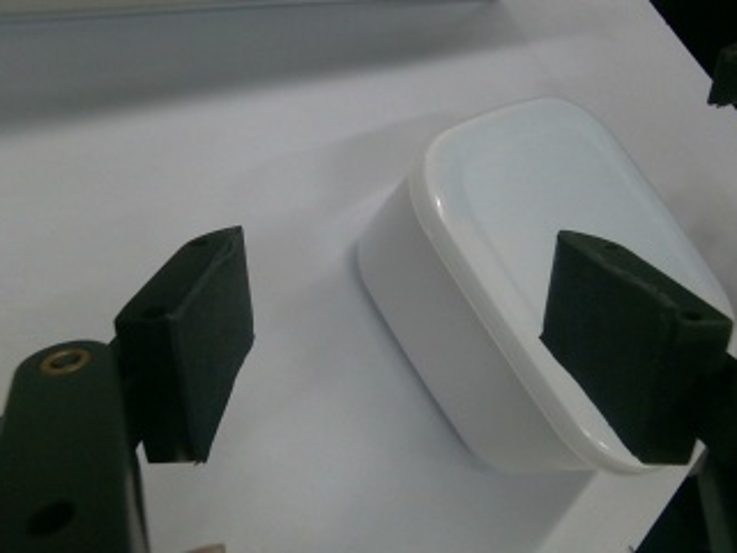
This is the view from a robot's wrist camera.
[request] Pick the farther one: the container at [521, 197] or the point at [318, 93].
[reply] the point at [318, 93]
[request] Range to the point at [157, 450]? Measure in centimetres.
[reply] 7.7 centimetres
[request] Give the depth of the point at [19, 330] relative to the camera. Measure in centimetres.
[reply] 14.5 centimetres
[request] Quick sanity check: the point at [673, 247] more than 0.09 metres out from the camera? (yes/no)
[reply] yes
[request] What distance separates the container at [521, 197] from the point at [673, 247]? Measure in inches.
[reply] 2.9 inches
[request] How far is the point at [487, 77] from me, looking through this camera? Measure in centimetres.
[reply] 30.3 centimetres
